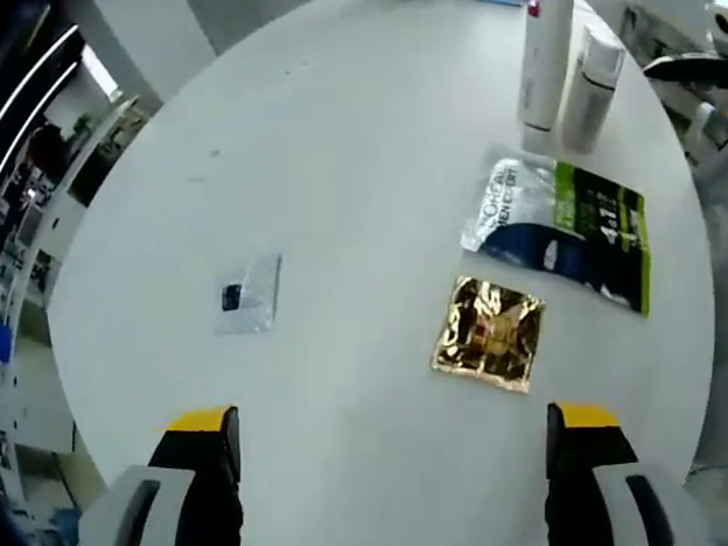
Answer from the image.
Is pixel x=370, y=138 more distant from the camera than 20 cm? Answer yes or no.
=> yes
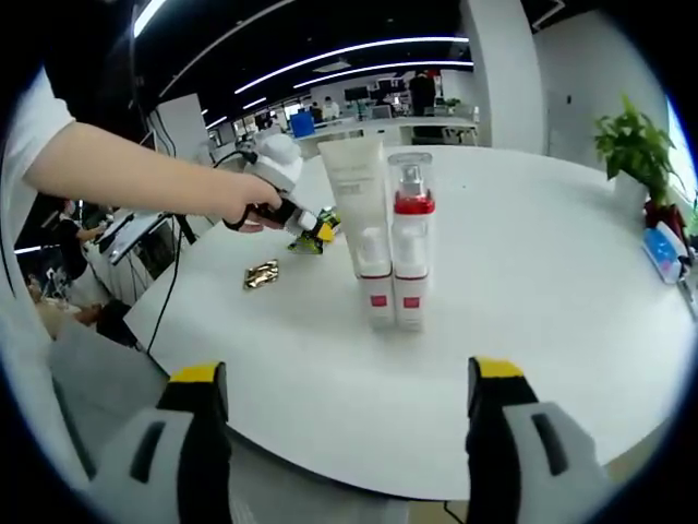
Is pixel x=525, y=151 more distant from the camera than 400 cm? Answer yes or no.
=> no
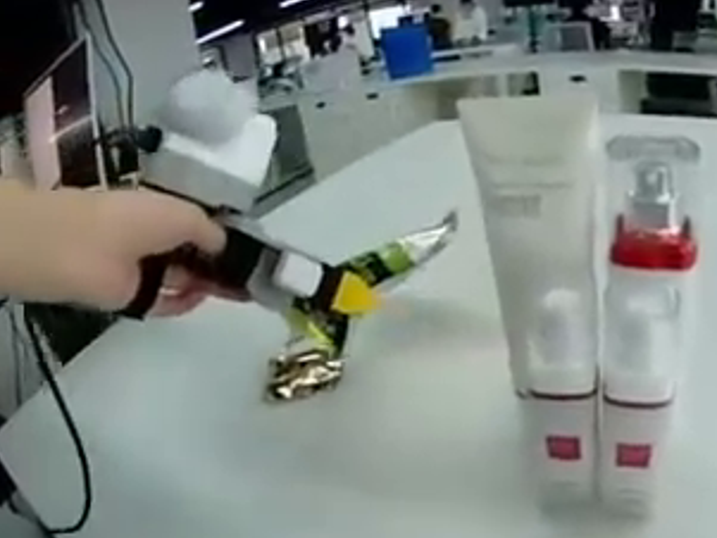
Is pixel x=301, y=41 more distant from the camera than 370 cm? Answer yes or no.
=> yes
